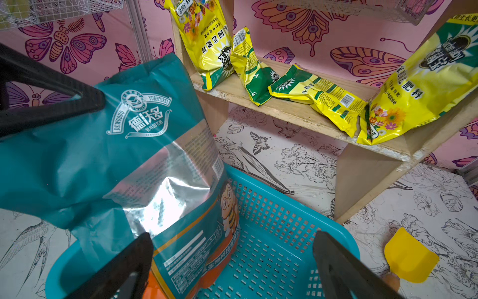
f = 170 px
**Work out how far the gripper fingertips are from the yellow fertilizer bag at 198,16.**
I'd put it at 28.3 cm.

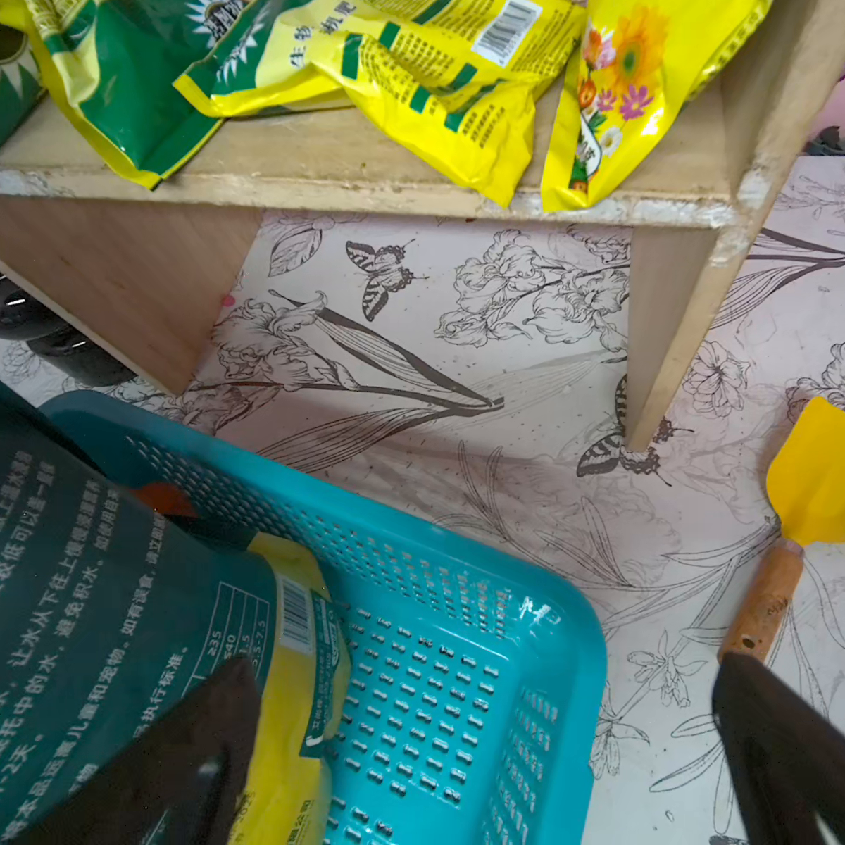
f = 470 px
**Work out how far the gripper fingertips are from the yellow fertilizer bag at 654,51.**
I'd put it at 16.6 cm.

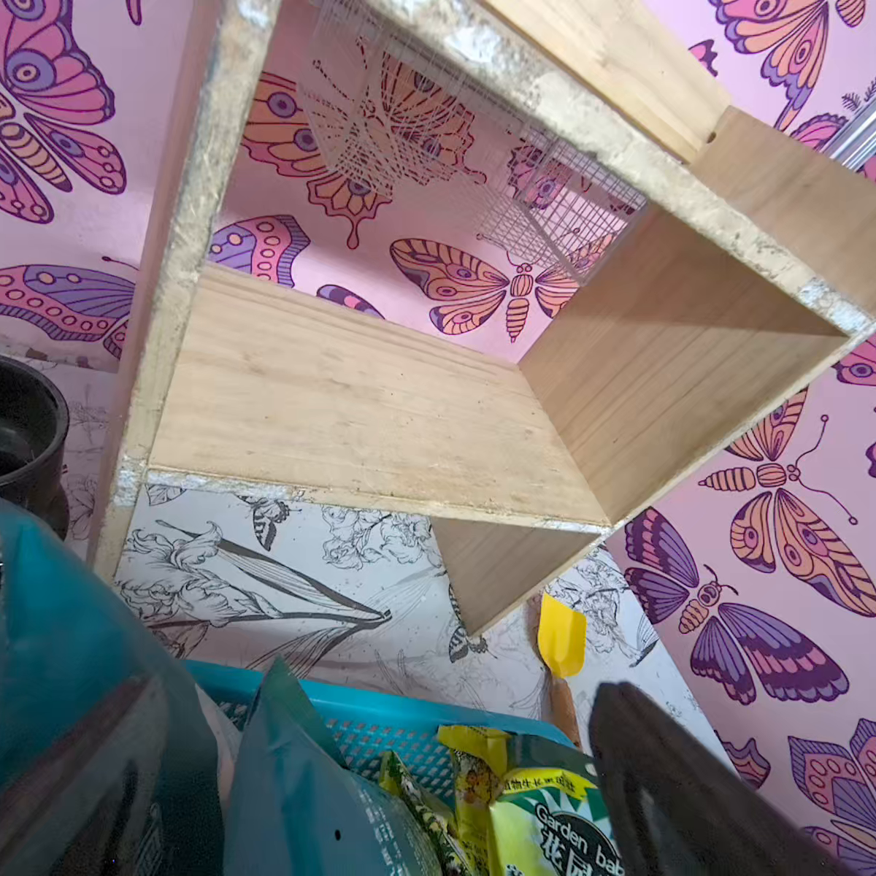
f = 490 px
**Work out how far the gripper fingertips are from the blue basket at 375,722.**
I'd put it at 27.3 cm.

